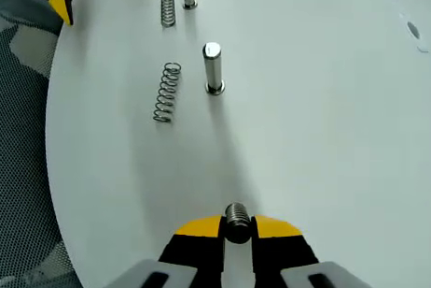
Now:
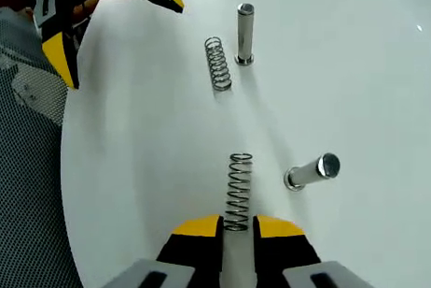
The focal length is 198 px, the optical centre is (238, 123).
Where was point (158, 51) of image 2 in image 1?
[129, 2]
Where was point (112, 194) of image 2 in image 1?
[83, 102]
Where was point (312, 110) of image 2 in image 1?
[238, 37]
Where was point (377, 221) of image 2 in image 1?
[295, 132]
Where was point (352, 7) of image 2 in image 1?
out of view
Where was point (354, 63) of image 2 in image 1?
[288, 7]
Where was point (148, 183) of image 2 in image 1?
[109, 89]
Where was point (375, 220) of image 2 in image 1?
[293, 131]
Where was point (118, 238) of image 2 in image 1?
[82, 136]
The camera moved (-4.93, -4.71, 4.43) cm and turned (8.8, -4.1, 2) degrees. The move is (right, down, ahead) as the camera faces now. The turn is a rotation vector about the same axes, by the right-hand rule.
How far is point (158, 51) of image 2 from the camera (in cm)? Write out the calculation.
Same point in image 1: (129, 2)
Lens distortion: too large to triangulate
Estimated depth ~ 17.6 cm
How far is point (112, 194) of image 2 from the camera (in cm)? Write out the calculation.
Same point in image 1: (83, 102)
Lens distortion: too large to triangulate
Estimated depth ~ 12.5 cm
